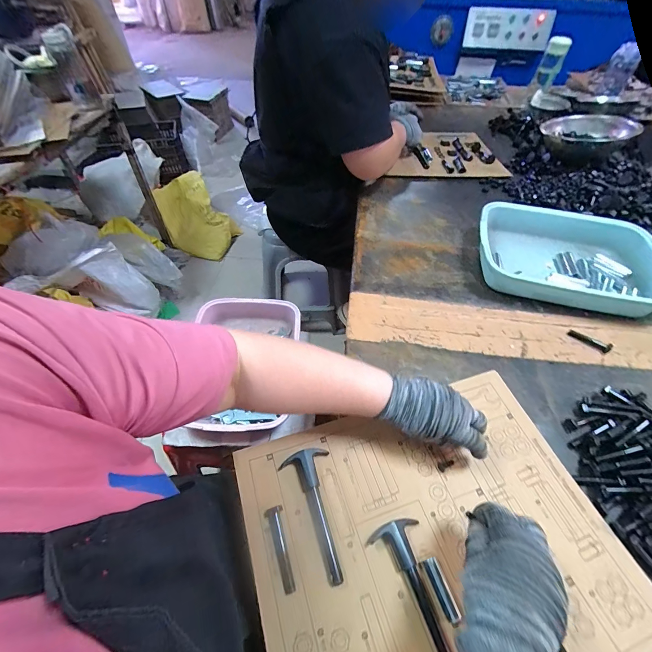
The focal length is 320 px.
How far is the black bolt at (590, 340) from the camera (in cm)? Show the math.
Endpoints: (566, 334), (611, 350)
Real size ≈ 7.6 cm
Size in pixels = √((611 - 566)² + (350 - 334)²) = 48 px
Distance from the camera = focal length × real size / size in pixels = 320 × 7.6 / 48 = 50.7 cm
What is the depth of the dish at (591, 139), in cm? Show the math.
Endpoints: (540, 131), (643, 131)
Real size ≈ 28.3 cm
Size in pixels = 643 - 540 = 103 px
Distance from the camera = focal length × real size / size in pixels = 320 × 28.3 / 103 = 87.9 cm
